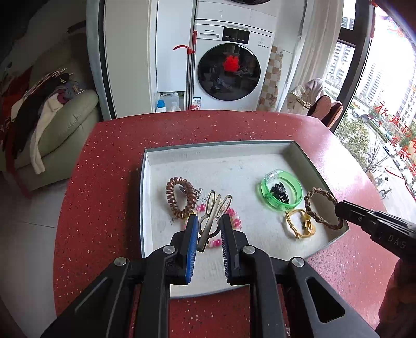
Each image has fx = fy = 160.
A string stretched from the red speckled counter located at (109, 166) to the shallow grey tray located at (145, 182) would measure 10.7 cm.
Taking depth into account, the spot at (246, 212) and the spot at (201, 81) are 115.6 cm apart.
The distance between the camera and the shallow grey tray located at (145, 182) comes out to 21.9 cm.
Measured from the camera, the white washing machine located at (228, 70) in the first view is 101.1 cm away.
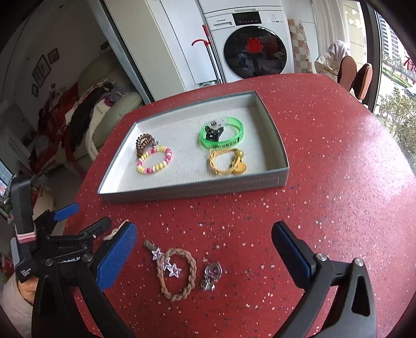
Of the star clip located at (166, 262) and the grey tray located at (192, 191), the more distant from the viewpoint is the grey tray.
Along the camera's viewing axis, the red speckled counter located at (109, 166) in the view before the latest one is 25.8 cm out.
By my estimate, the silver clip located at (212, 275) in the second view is 14.1 cm from the camera.
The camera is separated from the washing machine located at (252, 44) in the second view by 84.0 cm.
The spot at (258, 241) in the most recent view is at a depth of 15.4 cm.
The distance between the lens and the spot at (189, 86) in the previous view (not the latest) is 95.1 cm.
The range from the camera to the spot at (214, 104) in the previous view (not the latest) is 124.2 cm.
